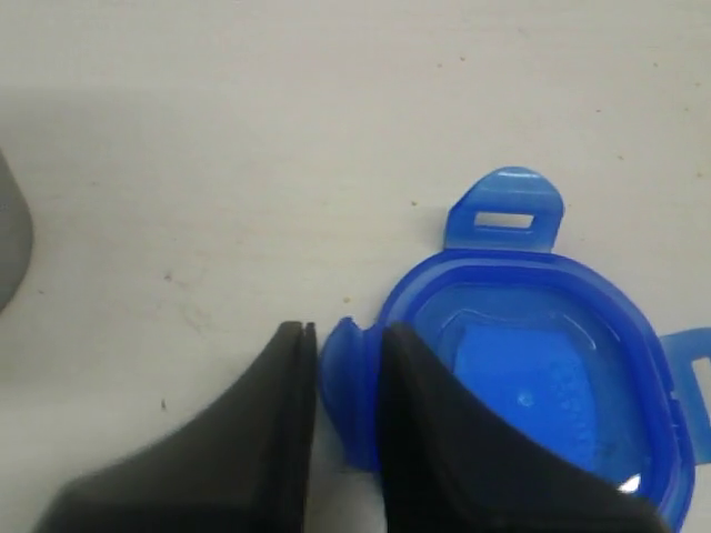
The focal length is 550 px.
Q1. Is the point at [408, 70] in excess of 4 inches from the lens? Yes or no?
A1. yes

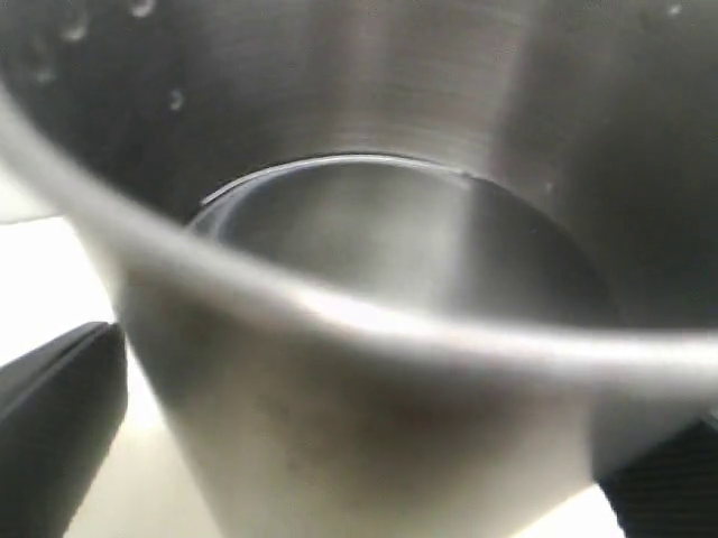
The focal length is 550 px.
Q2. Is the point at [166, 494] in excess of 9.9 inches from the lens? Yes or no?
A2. no

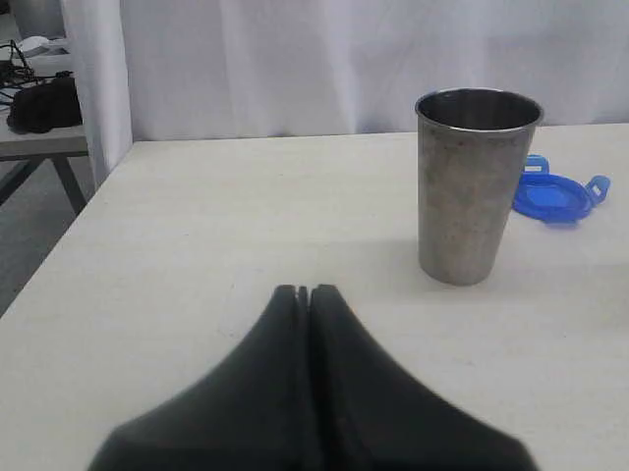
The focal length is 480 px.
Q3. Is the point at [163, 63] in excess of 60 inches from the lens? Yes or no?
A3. no

